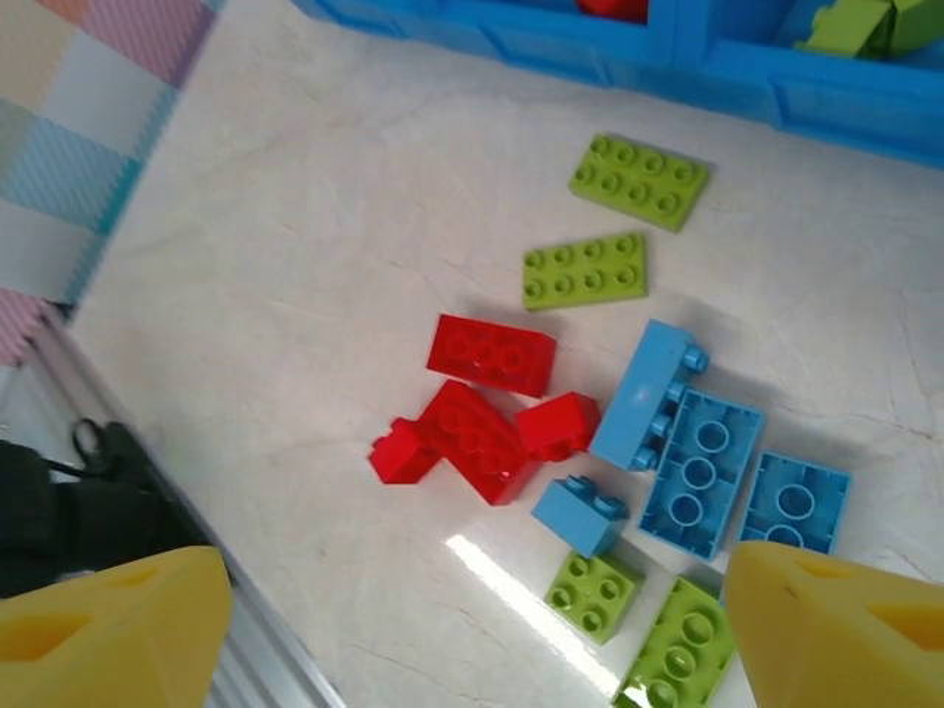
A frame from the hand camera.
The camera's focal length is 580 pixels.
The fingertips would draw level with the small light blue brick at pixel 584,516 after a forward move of 12.5 centimetres.
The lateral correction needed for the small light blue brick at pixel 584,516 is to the right.
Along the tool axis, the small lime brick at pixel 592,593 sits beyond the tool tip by 11.3 centimetres.
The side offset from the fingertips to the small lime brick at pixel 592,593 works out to 5.3 centimetres right.
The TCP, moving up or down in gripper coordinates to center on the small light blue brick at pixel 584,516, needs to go 9.9 centimetres down.
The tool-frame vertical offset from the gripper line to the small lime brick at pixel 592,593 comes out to 13.2 centimetres down.
